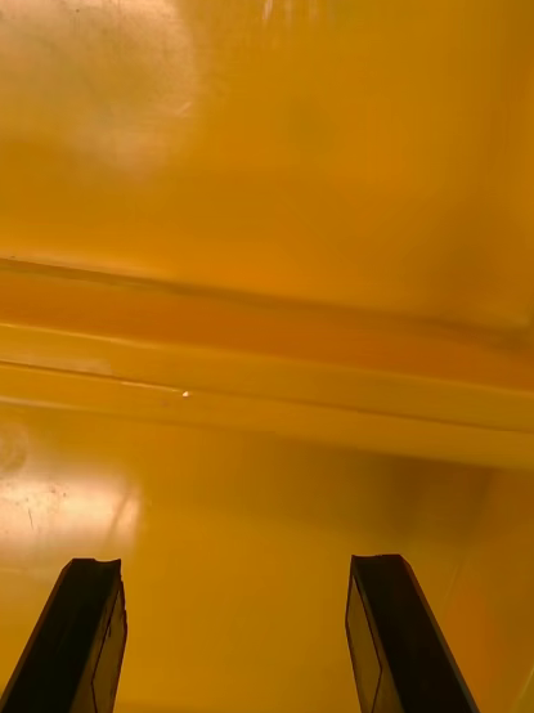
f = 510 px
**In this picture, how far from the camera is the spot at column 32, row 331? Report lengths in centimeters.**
16.3 cm

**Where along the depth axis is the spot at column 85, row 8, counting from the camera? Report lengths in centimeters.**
18.4 cm

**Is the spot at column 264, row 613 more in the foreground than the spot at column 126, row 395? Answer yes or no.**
no

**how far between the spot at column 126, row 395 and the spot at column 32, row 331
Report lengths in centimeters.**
3.7 cm

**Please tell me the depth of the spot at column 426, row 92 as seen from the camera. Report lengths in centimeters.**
19.9 cm

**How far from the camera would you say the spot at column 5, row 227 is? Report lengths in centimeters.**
21.2 cm

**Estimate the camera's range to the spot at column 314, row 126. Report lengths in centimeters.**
20.2 cm

